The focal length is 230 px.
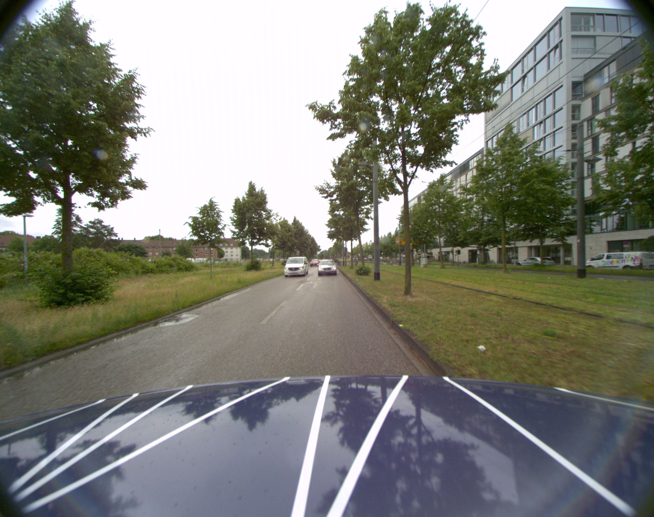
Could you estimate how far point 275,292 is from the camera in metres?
11.8

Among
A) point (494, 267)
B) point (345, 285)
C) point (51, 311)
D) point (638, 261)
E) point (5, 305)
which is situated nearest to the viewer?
point (51, 311)

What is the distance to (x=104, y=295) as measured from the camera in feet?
27.9

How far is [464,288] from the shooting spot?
1078 centimetres

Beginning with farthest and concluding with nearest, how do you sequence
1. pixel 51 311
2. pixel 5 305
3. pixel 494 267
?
pixel 494 267, pixel 5 305, pixel 51 311

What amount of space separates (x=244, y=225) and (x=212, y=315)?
20.7m

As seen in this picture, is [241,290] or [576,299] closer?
[576,299]

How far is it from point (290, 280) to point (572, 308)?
51.1ft

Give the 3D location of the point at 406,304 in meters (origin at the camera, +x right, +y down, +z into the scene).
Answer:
(2.52, 1.38, 7.40)

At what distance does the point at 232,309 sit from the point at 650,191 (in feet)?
96.8

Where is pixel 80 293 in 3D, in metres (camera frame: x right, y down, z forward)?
(-8.69, 1.12, 8.05)

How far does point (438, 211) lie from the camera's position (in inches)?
1081

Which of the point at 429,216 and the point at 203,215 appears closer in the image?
the point at 203,215

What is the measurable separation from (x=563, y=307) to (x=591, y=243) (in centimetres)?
4240

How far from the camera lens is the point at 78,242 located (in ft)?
237

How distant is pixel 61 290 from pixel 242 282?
322 inches

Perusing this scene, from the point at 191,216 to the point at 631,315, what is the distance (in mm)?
21551

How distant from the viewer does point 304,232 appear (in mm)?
58758

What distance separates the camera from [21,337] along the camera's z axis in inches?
180

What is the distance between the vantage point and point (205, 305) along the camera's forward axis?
8954 millimetres

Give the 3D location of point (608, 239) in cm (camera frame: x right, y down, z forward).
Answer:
(3891, -302, 3191)

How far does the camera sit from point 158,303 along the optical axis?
851 centimetres

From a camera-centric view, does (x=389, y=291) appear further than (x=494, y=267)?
No
